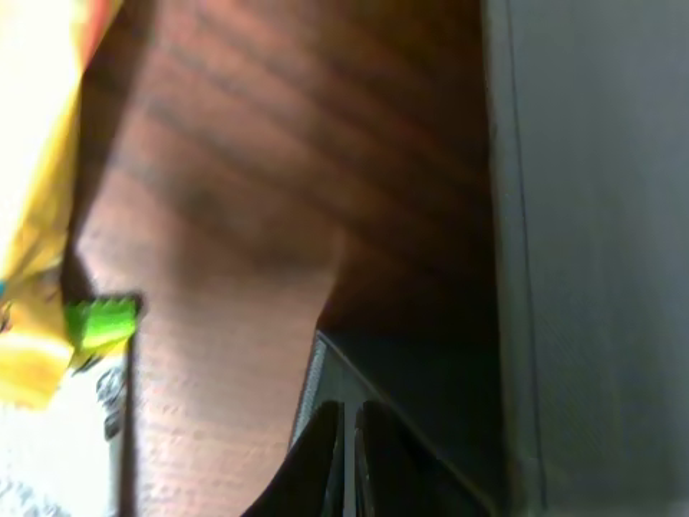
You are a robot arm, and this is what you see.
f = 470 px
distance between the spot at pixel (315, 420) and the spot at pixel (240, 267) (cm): 5.4
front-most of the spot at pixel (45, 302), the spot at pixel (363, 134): spot at pixel (45, 302)
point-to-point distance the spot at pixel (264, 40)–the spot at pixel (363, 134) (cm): 3.4
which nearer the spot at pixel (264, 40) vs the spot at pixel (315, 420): spot at pixel (315, 420)
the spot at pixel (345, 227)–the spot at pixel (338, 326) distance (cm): 2.9
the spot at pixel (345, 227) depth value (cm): 13.2
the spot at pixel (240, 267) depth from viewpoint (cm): 12.4
